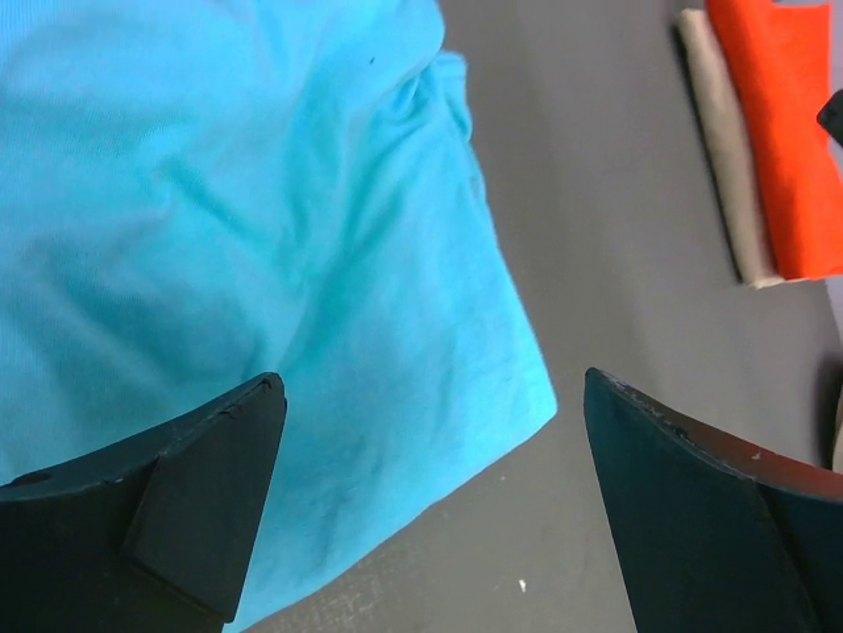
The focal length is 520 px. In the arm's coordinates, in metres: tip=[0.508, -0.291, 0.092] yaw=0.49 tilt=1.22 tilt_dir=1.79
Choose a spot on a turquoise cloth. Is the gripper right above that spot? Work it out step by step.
Turquoise cloth: at (241, 187)
Where the gripper would land: (368, 395)
Gap right in the picture ≈ -0.049 m
Gap up in the picture ≈ 0.068 m
Picture right, in the arm's axes = (cos(yaw), sin(yaw)) = (cos(0.49), sin(0.49)) = (0.882, 0.471)
Picture up, in the arm's axes = (-sin(yaw), cos(yaw)) = (-0.471, 0.882)
Move = gap right × picture right + gap up × picture up = -0.049 × (0.882, 0.471) + 0.068 × (-0.471, 0.882) = (-0.075, 0.037) m
Target = tip + move = (0.508, -0.291) + (-0.075, 0.037) = (0.433, -0.254) m
Length of the move = √((-0.075)² + 0.037²) = 0.084 m
Lined up (within 0.02 m)? 0.084 ≥ 0.02, so no
